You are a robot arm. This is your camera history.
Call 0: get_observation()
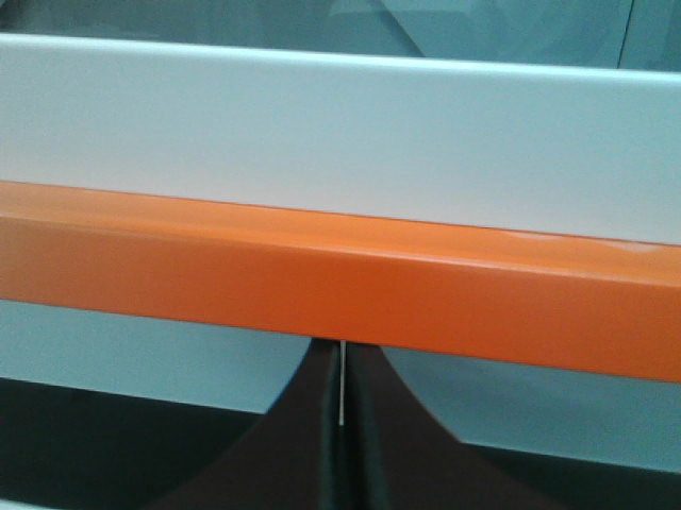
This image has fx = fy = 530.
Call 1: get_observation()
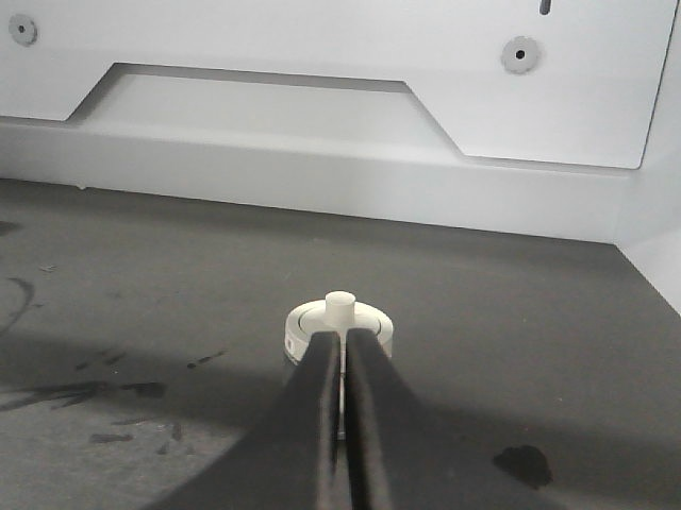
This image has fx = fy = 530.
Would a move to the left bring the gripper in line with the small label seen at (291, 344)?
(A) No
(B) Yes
(B)
